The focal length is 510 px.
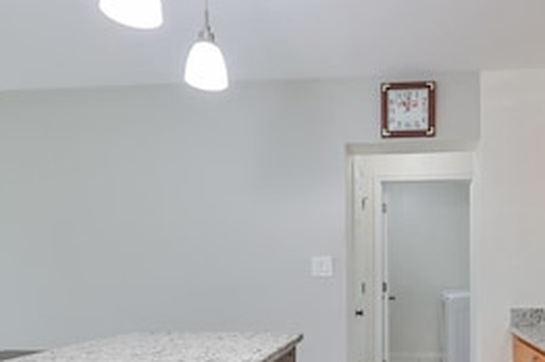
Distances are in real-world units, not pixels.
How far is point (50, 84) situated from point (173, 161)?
93 centimetres

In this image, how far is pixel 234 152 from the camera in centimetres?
329

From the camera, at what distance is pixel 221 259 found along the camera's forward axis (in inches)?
128

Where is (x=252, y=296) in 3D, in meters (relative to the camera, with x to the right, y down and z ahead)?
(-0.11, 0.74, 3.16)

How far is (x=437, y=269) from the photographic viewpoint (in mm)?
5908

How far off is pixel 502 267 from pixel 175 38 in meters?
2.19

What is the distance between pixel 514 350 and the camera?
2.68 metres

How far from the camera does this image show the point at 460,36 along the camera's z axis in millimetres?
2567

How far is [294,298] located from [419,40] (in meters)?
1.63

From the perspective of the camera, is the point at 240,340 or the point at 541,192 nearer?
the point at 240,340

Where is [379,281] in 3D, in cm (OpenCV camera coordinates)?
(93, 88, 421)

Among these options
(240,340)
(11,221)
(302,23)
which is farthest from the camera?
(11,221)

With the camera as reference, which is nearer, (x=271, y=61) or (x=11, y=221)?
(x=271, y=61)

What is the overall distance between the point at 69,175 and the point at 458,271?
440 centimetres

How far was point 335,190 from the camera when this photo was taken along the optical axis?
3113mm

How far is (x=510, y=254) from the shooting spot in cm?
284

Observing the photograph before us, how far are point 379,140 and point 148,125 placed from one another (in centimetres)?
148

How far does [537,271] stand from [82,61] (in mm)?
2882

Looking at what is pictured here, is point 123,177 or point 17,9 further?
point 123,177

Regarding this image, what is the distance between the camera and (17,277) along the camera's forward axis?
11.4 feet

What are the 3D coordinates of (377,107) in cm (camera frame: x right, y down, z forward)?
(66, -43, 313)

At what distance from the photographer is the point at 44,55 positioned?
3.05m

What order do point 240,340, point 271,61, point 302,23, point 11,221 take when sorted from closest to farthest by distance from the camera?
point 240,340 < point 302,23 < point 271,61 < point 11,221
